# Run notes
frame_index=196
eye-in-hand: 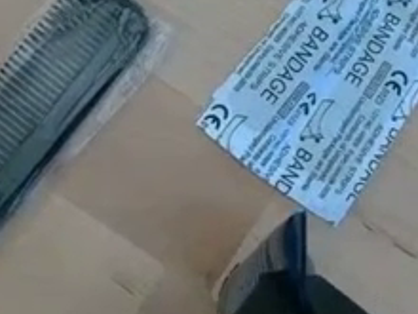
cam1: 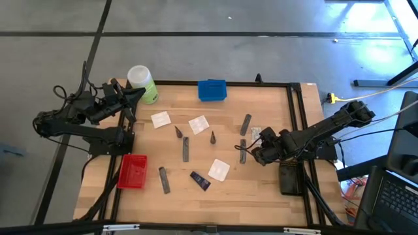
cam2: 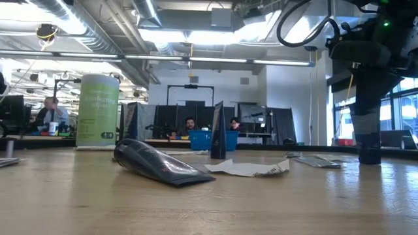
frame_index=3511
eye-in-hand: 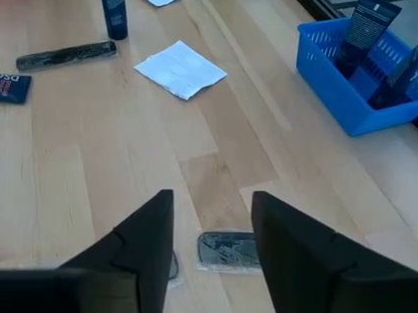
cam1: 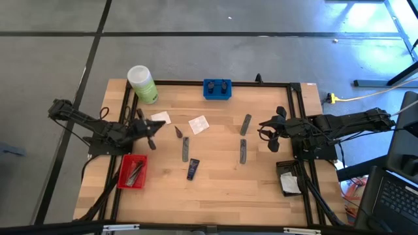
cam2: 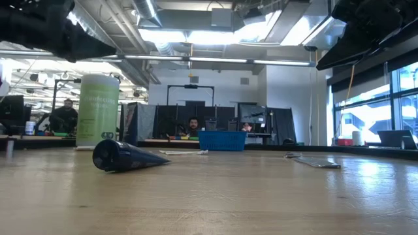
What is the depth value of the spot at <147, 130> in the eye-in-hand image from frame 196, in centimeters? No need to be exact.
19cm

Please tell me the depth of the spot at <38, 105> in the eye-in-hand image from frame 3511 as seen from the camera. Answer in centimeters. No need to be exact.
36cm

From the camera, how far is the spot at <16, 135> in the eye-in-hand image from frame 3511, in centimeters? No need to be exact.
33cm

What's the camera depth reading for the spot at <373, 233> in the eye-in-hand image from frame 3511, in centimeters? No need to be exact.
31cm

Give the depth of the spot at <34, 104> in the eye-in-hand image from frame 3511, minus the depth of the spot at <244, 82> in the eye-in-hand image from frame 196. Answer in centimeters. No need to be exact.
16cm

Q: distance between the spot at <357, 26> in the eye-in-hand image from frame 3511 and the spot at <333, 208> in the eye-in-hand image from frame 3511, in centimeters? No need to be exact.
22cm

